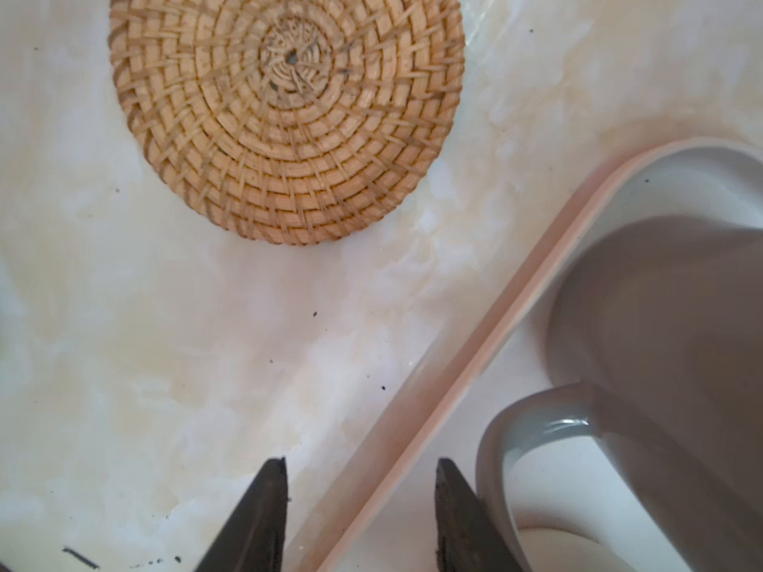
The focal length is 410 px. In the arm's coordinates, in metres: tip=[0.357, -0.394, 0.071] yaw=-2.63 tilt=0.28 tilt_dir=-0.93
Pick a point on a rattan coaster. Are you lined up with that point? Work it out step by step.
Rattan coaster: at (287, 67)
Spot straight below the gripper: (360, 364)
Error right in the picture ≈ -0.023 m
Error up in the picture ≈ 0.094 m
Picture right, in the arm's axes = (cos(yaw), sin(yaw)) = (cos(-2.63), sin(-2.63)) = (-0.872, -0.490)
Picture up, in the arm's axes = (-sin(yaw), cos(yaw)) = (0.490, -0.872)
Move = error right × picture right + error up × picture up = -0.023 × (-0.872, -0.490) + 0.094 × (0.490, -0.872) = (0.066, -0.071) m
New position = tip + move = (0.357, -0.394) + (0.066, -0.071) = (0.423, -0.465) m
Length of the move = √(0.066² + (-0.071)²) = 0.097 m
Lined up (within 0.02 m)? 0.097 ≥ 0.02, so no
